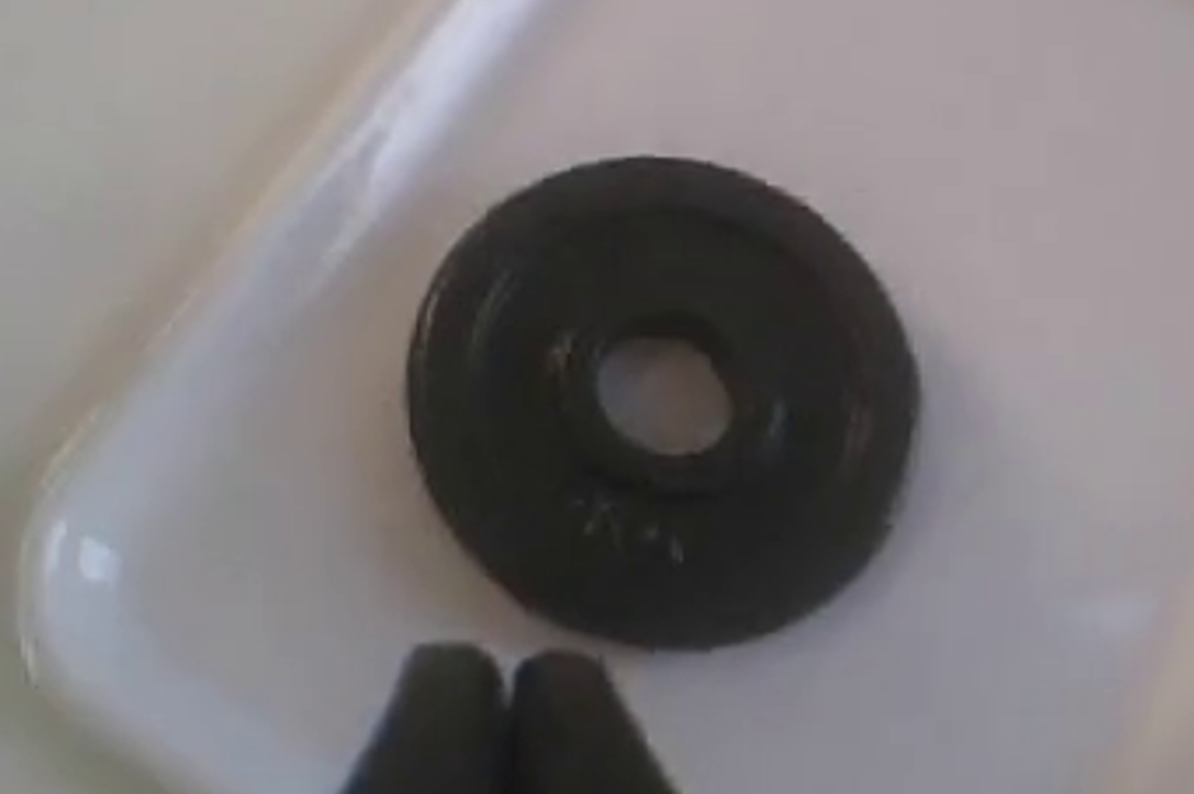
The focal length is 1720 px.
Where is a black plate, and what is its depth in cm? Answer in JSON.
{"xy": [667, 400], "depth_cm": 31.8}
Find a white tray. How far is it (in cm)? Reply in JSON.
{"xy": [1139, 222], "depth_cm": 34.2}
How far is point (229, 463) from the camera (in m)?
0.307
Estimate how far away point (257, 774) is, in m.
0.288
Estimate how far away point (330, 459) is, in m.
0.310
